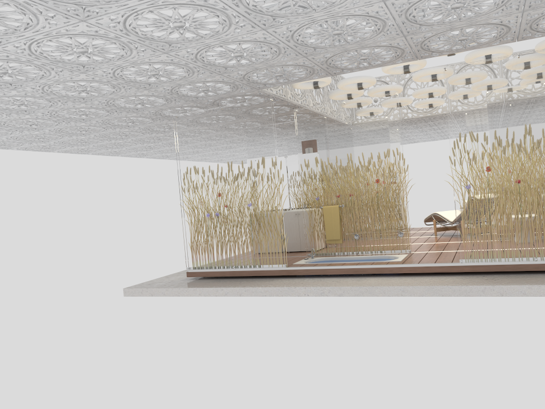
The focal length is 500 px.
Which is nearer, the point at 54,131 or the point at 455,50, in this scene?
the point at 455,50

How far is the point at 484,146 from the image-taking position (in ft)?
21.1

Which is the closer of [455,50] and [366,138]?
[455,50]

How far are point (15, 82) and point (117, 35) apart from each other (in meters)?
2.13

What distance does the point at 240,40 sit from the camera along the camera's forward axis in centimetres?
534

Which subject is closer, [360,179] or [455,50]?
[455,50]

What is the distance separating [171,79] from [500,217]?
4.69m

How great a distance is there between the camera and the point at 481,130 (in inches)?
253

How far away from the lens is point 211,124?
8018mm

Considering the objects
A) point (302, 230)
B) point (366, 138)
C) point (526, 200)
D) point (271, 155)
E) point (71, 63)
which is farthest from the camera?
point (302, 230)

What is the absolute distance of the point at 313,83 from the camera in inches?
353

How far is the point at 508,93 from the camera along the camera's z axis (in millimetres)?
6290

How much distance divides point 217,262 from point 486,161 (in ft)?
14.0

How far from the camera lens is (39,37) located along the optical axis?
15.5 feet

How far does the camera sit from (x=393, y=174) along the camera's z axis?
26.7ft

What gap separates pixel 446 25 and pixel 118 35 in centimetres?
348

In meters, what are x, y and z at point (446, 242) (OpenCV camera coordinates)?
(3.19, 0.69, 9.17)

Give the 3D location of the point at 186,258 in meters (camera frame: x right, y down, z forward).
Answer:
(-1.44, 0.90, 8.33)

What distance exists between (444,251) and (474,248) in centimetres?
145

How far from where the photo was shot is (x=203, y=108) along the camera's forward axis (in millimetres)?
8968

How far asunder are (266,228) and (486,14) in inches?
164

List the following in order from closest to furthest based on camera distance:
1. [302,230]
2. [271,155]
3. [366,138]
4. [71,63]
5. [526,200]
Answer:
1. [71,63]
2. [526,200]
3. [271,155]
4. [366,138]
5. [302,230]

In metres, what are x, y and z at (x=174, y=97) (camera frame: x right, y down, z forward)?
(-1.56, -1.68, 7.84)
